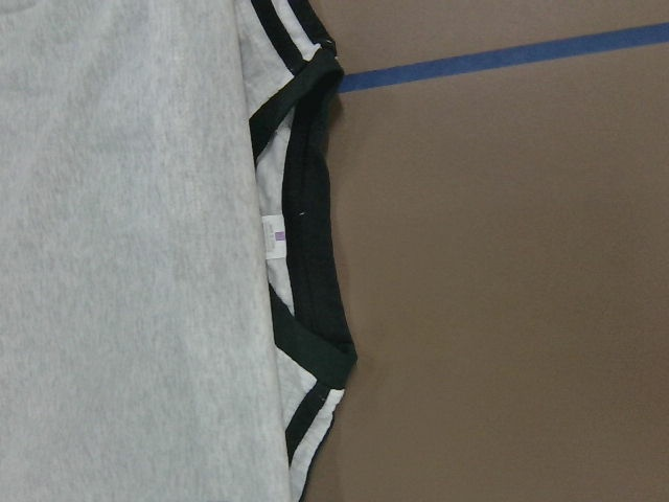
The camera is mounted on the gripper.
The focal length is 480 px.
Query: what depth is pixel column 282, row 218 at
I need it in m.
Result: 0.280 meters.
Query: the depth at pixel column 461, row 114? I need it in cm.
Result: 26.7 centimeters.
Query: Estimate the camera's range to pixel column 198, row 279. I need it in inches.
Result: 11.3 inches.
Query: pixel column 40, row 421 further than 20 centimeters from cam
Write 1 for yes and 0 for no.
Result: 1
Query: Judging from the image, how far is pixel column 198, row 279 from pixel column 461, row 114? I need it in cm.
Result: 17.8 centimeters.
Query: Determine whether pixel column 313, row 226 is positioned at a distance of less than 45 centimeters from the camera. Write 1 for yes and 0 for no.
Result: 1
